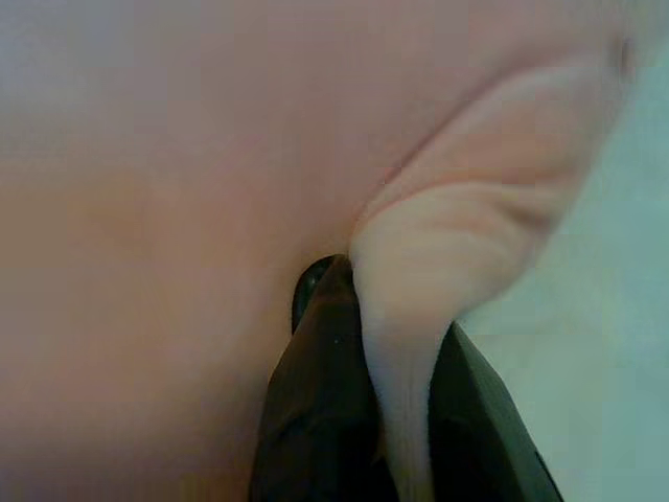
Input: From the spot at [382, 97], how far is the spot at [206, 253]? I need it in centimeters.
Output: 4.8
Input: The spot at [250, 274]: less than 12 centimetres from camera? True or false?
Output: True.
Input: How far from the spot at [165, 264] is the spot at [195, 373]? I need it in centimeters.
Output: 2.2
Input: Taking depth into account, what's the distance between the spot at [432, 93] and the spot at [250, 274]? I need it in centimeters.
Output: 5.3
